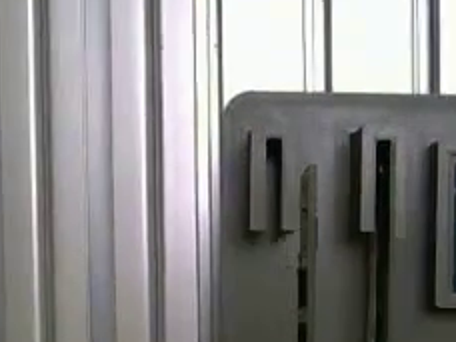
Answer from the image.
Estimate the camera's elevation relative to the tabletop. The camera is at 11.3 inches.
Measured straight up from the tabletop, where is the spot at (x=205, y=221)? Its height is 0.0 inches.
